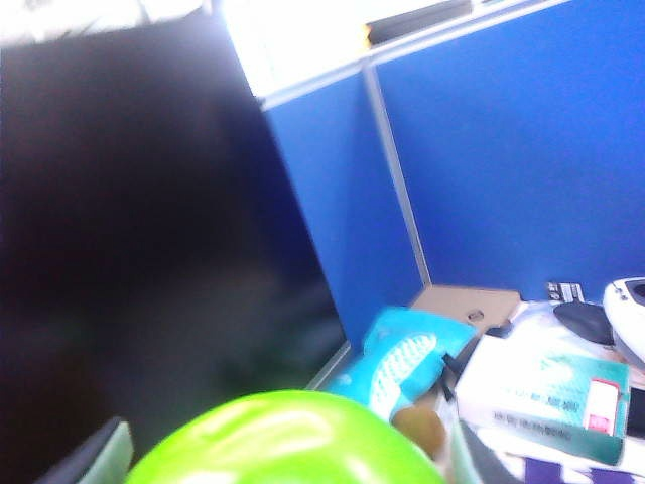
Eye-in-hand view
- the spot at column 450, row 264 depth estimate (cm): 79.5
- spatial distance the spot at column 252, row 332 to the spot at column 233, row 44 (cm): 23.7
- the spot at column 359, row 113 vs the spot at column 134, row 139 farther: spot at column 359, row 113
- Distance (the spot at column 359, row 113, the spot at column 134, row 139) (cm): 45.2
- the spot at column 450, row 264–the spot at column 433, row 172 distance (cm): 16.9
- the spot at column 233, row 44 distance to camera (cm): 37.3
